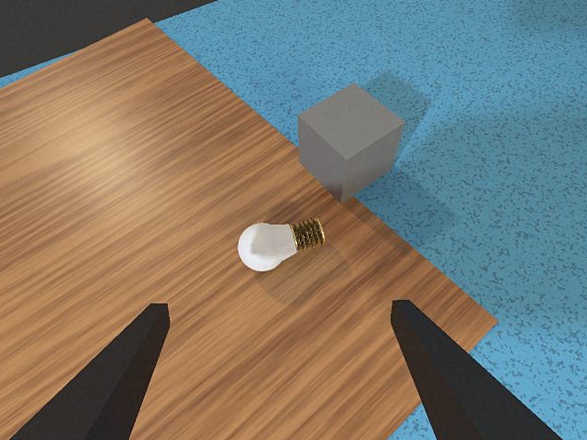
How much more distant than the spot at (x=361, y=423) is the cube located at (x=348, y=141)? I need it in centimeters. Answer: 2.5cm
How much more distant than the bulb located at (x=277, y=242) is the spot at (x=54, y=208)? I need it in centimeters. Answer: 3.7cm
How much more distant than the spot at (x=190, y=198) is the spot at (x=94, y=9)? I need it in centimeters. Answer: 160.3cm
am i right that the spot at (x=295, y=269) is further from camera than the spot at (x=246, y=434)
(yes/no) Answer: Yes
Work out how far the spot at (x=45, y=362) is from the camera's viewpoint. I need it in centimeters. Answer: 15.8cm
